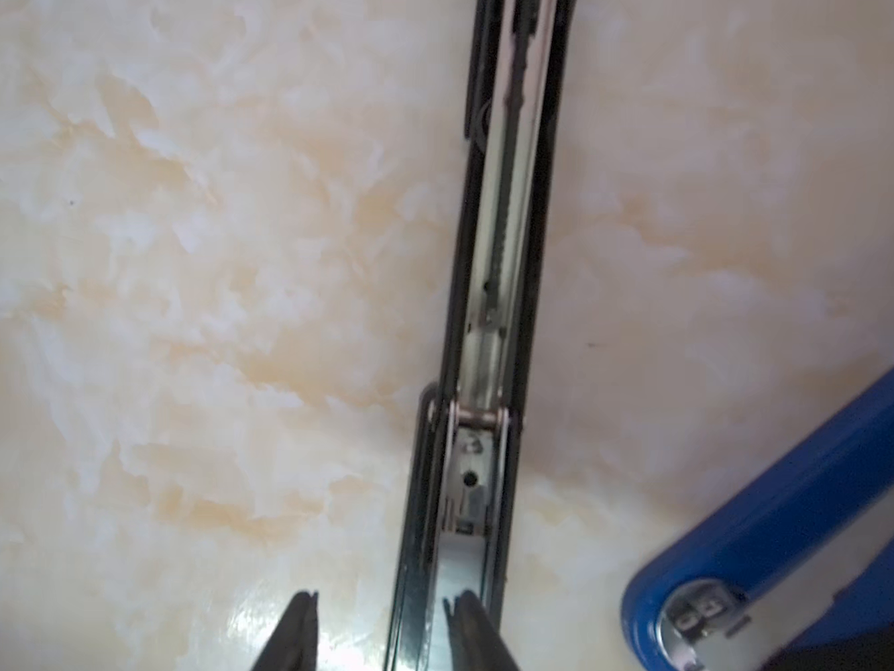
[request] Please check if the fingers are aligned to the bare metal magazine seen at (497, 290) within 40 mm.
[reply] Nope.
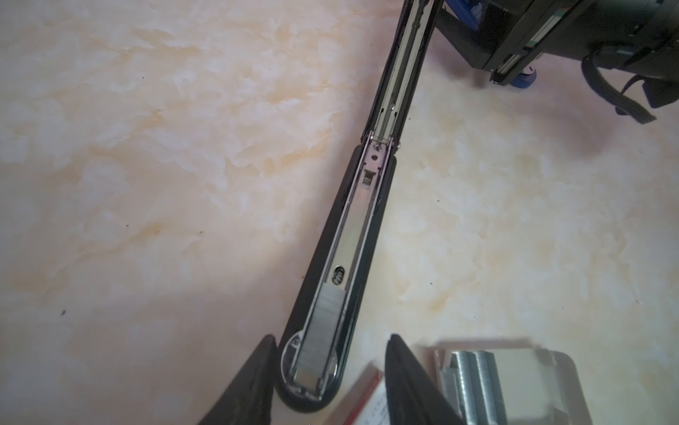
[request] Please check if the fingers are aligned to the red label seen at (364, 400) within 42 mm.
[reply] Nope.
